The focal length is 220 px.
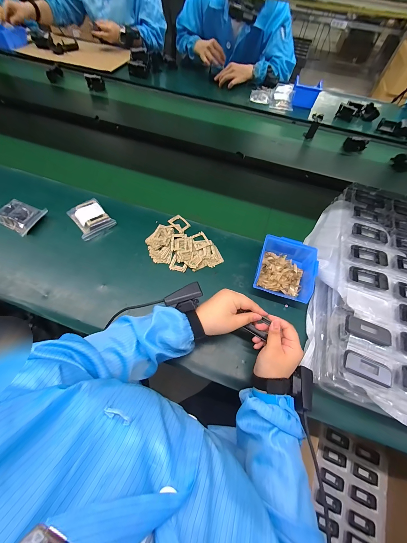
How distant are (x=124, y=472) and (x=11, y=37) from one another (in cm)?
151.2

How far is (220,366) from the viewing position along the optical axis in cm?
43.9

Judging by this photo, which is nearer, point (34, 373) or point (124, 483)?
point (124, 483)

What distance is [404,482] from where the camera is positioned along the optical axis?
624 mm

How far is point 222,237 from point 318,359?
345mm

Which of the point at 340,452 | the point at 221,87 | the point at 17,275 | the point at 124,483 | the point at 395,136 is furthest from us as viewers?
the point at 221,87

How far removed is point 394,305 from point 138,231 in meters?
0.579

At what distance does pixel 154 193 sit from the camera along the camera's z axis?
0.715 meters

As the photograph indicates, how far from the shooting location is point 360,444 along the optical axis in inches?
29.09

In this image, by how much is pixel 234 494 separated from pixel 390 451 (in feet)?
2.601

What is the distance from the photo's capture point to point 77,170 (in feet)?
2.618

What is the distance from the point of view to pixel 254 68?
93.0 centimetres

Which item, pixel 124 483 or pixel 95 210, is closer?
pixel 124 483

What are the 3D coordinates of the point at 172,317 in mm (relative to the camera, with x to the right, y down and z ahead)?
(-52, 79, 366)

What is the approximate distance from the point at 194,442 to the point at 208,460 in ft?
0.078

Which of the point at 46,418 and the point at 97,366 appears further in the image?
the point at 97,366

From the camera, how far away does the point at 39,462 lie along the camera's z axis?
0.178 metres

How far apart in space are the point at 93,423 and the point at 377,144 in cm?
111.4

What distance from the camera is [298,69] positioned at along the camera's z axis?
2.008 m

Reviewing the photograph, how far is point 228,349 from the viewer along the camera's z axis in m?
0.453

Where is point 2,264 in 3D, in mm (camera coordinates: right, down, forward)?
(-482, -17, 517)

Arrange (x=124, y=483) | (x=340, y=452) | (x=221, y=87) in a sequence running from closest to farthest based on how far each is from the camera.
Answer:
(x=124, y=483) < (x=340, y=452) < (x=221, y=87)

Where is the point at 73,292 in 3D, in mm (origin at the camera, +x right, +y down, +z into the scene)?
(-298, 48, 496)
